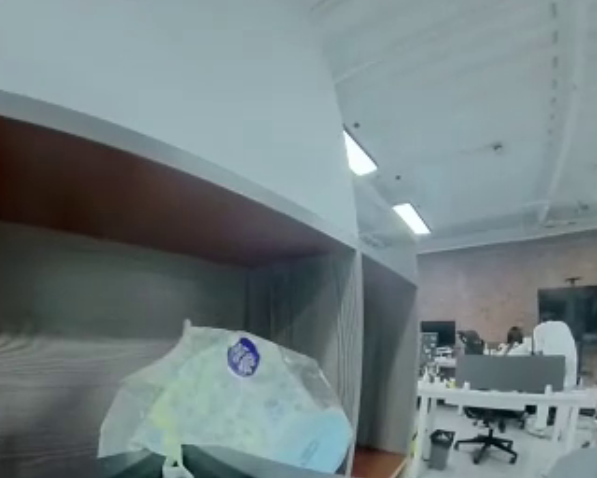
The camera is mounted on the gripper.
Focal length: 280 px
1. what depth is the point at column 21, row 200 at
Report lengths in metres. Digits only.
0.114
2. Would you say the point at column 364, row 150 is behind the point at column 62, row 406, depth-wise, from the camera's view?
yes
3. How far does the point at column 282, row 260 lie from the point of view of this shot, in metres? Digits only.
0.299
4. The point at column 430, row 391 is less than 1.1 m from camera, true?
no
5. The point at column 290, row 75 or the point at column 420, row 150: which one is farther away from the camera?
point at column 420, row 150
6. Straight-line distance, the point at column 420, row 150 to the point at column 62, row 406, in metres? Digits only.
3.374
